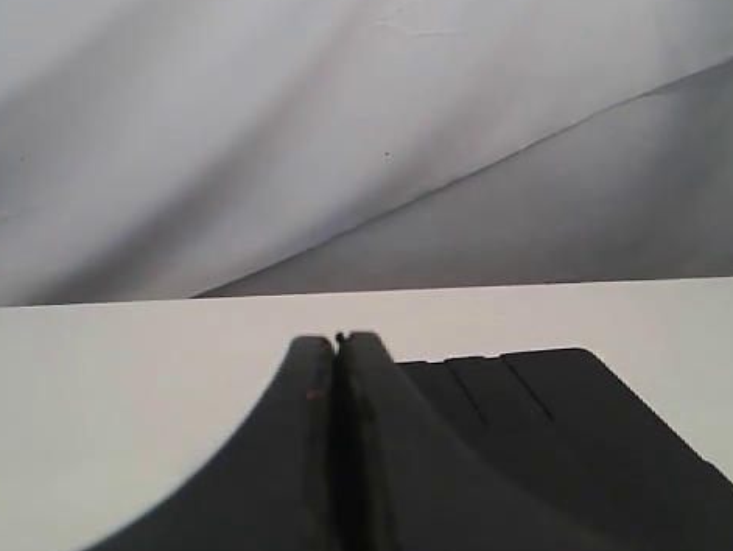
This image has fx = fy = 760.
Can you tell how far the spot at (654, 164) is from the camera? Estimated at 102.5 centimeters.
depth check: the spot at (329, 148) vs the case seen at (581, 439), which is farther The spot at (329, 148) is further.
